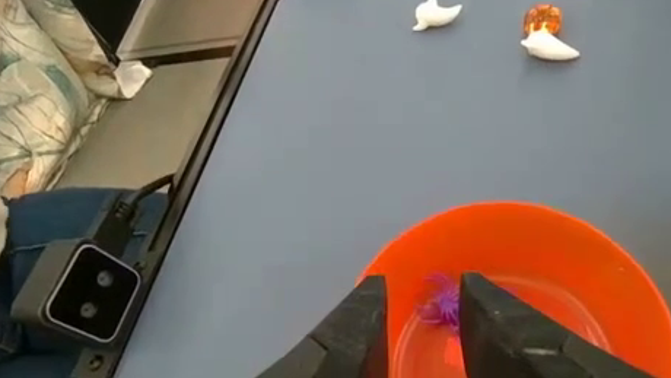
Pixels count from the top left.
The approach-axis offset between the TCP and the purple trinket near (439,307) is 0.09 meters.
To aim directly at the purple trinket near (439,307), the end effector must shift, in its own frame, down.
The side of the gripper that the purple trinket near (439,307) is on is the right.
